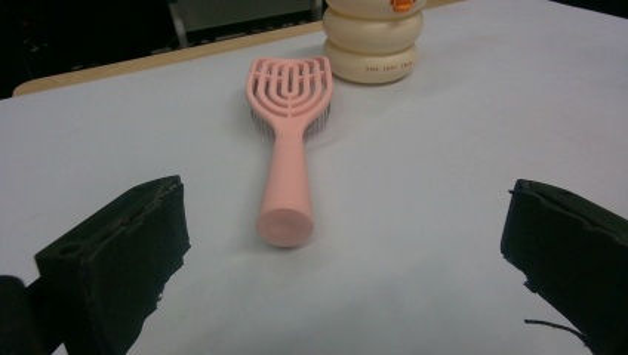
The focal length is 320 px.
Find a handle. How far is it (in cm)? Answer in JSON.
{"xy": [285, 219], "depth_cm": 16.6}
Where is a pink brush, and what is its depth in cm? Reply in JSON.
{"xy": [289, 83], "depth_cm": 27.6}
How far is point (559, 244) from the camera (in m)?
0.072
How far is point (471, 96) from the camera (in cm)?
31.7
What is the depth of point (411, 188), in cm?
22.4
